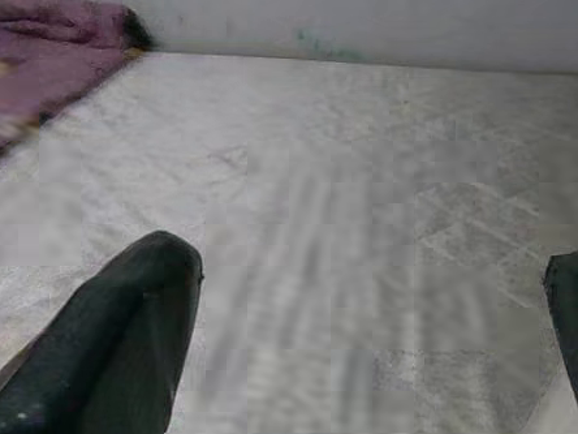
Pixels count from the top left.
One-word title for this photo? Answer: Gripper
Could you work out the distance between the point at (x=344, y=206) and the spot at (x=181, y=262)? No need to be exact. Use a full sentence. Answer: The direct distance between the point at (x=344, y=206) and the spot at (x=181, y=262) works out to 28 in.
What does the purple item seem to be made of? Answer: Soft fabric
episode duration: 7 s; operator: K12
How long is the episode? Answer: The episode lasts 7 seconds.
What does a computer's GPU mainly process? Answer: Graphics and images
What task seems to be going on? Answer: No clear task is visible; the open gripper is just facing a mostly bare pale surface.
Let me know the depth of the point at (x=344, y=206). No need to be exact. Use a full sentence. Answer: The camera sees the point at (x=344, y=206) at a depth of 31 in.
Less than 3 in from the camera: is that where the spot at (x=31, y=351) is? Answer: Yep.
What distance separates the spot at (x=98, y=286) from the camera? No need to be exact. Use a full sentence. Answer: In this image, the depth of the spot at (x=98, y=286) is roughly 3 in.
